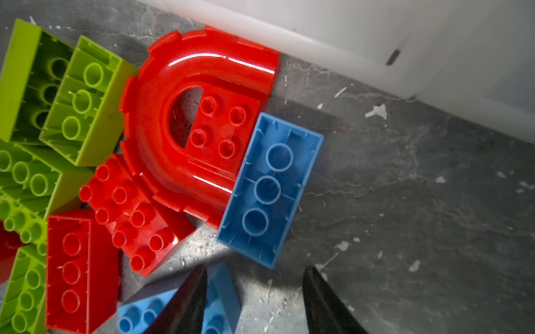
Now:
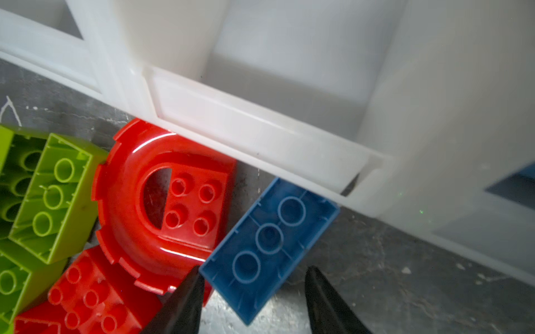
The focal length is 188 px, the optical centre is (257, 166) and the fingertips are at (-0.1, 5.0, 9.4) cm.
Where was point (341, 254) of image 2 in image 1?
[371, 164]
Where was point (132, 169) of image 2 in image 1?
[162, 85]
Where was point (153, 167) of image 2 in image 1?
[184, 84]
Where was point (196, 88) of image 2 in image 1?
out of view
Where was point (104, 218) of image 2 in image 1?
[129, 132]
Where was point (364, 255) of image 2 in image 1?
[395, 164]
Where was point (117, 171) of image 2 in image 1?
[147, 84]
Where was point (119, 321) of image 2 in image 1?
[147, 217]
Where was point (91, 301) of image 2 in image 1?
[120, 197]
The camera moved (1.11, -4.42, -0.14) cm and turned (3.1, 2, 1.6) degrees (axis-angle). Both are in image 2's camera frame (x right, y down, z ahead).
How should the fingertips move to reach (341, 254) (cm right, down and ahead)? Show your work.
In image 1: (371, 164)
Lens distortion: small
With the camera's turn undone = (371, 164) rotated by (-3.1, -2, -1.6) degrees = (362, 171)
Shift in y = 171 − 254 = -83 px
Pixels from centre = 171 − 166 = 5 px
Depth = (focal length × move down − pixels from centre × move ahead) / shift = (188 × (-4.42) − 5 × (-0.14)) / (-83) = (-830.96 − (-0.7)) / (-83) = -830.26 / (-83) = 10.0 cm
Right of the camera ≈ 4.5 cm
Down from the camera ≈ 4.4 cm
Offset = (right, down, depth) − fingertips = (4.5, 4.4, 10.0) − (-0.1, 5.0, 9.4) = (4.6, -0.6, 0.6) cm
Between the fingers? maybe
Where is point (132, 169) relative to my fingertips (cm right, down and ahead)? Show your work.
In image 1: (162, 85)
Lens distortion: small
With the camera's turn undone = (162, 85) rotated by (-3.1, -2, -1.6) degrees = (154, 98)
Shift in y = 98 − 169 = -71 px
Pixels from centre = 98 − 166 = -68 px
Depth = (focal length × move down − pixels from centre × move ahead) / shift = (188 × (-4.42) − (-68) × (-0.14)) / (-71) = (-830.96 − 9.52) / (-71) = -840.48 / (-71) = 11.8 cm
Right of the camera = (x − centre x) × depth / focal length = (132 − 257) × 11.8 / 188 = -7.8 cm
Down from the camera = (y − centre y) × depth / focal length = (169 − 166) × 11.8 / 188 = 0.2 cm
Offset = (right, down, depth) − fingertips = (-7.8, 0.2, 11.8) − (-0.1, 5.0, 9.4) = (-7.7, -4.8, 2.4) cm
Between the fingers? no
